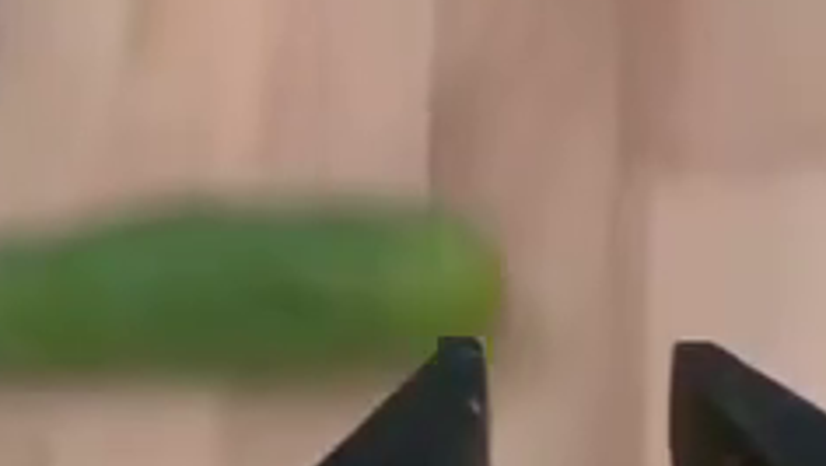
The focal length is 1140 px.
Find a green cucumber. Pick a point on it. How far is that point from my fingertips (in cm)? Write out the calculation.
Where the fingertips would meet: at (588, 381), depth ≈ 10.9 cm
Green cucumber: at (225, 289), depth ≈ 23.6 cm
Forward = object depth - fingertip depth = 23.6 - 10.9 = 12.7 cm
Right of the fingertips ≈ -6.3 cm
Down from the fingertips ≈ 0.2 cm
Distance = sqrt(forward^2 + right^2 + down^2) = sqrt(12.7^2 + (-6.3)^2 + 0.2^2) = 14.2 cm
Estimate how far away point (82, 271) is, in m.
0.250
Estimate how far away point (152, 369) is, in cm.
25.5
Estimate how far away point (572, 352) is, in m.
0.242
